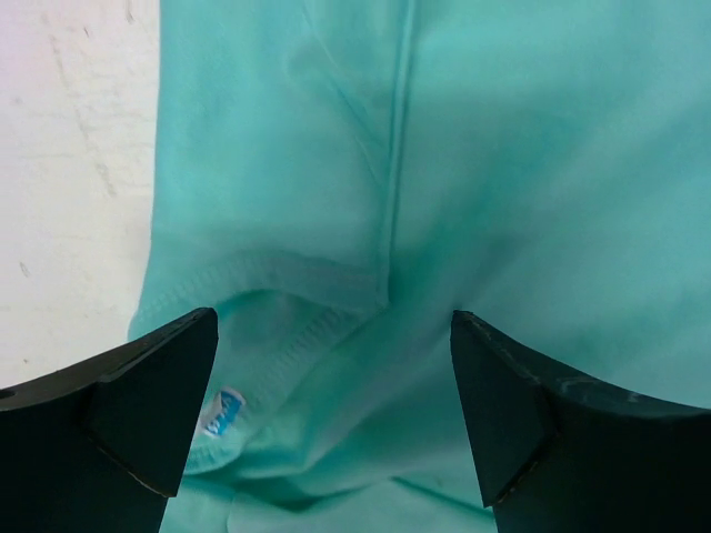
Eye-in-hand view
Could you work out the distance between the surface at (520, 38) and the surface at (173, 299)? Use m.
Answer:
0.15 m.
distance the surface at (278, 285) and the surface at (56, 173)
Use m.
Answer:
0.10 m.
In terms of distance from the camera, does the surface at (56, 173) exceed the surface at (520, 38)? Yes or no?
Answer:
Yes.
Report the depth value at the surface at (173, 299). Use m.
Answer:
0.17 m.
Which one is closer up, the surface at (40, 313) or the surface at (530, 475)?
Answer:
The surface at (530, 475).
